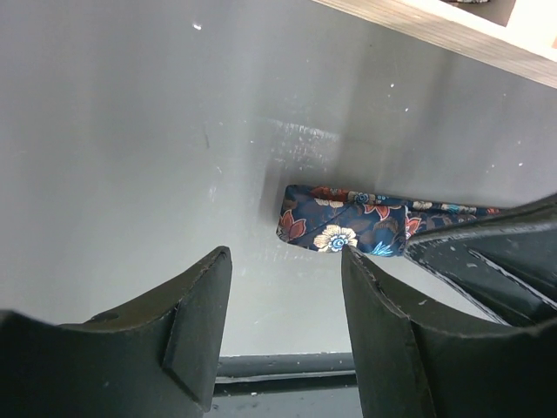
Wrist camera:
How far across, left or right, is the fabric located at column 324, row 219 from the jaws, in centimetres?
right by 2.3 cm
